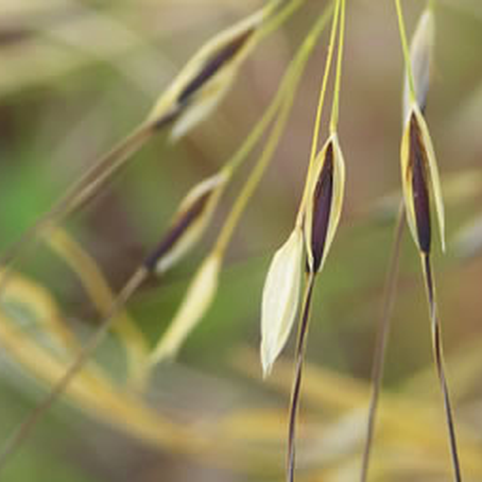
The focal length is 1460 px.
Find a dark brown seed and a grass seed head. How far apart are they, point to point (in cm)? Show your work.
Dark brown seed: pixel (420, 186), depth ≈ 10.2 cm
Grass seed head: pixel (280, 299), depth ≈ 10.7 cm
Difference across the image ≈ 1.3 cm
Depth difference = 10.7 - 10.2 = 0.5 cm
Distance = √(difference across the image² + depth difference²) = √(1.3² + 0.5²) = 1.4 cm
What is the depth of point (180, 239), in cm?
11.6
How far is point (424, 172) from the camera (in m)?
0.10
